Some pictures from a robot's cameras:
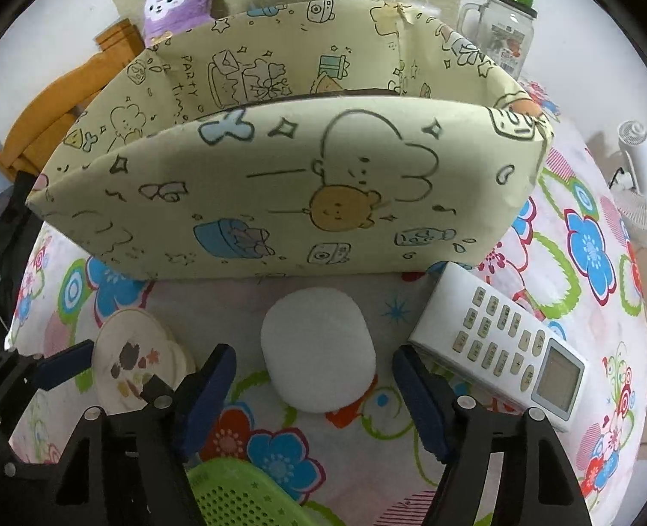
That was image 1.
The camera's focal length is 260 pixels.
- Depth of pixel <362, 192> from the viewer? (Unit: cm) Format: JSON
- {"value_cm": 6.7}
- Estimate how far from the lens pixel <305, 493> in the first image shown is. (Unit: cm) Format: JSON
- {"value_cm": 9.2}
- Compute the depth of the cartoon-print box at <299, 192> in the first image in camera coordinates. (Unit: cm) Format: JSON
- {"value_cm": 6.8}
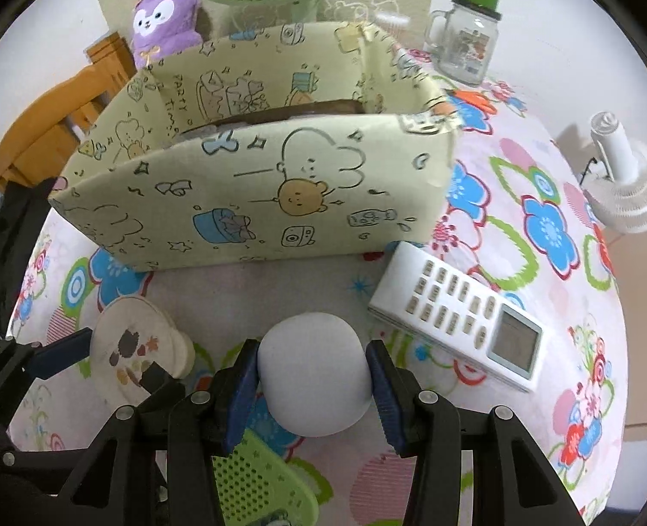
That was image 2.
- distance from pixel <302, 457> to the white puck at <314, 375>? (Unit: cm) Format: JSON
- {"value_cm": 6.2}
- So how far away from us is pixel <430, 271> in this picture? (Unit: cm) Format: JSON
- {"value_cm": 13.9}
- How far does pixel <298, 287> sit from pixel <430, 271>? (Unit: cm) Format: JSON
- {"value_cm": 7.7}
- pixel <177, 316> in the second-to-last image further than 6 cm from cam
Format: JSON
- {"value": true}
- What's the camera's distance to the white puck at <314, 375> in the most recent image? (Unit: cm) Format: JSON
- {"value_cm": 10.1}
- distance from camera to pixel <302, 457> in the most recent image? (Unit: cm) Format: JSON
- {"value_cm": 11.5}
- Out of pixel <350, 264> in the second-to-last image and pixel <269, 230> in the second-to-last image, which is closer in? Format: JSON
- {"value": "pixel <269, 230> in the second-to-last image"}
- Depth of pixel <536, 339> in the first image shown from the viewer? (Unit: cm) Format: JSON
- {"value_cm": 9.7}
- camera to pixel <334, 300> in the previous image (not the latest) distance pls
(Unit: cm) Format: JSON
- {"value_cm": 11.5}
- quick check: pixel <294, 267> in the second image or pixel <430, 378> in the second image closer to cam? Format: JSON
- {"value": "pixel <430, 378> in the second image"}
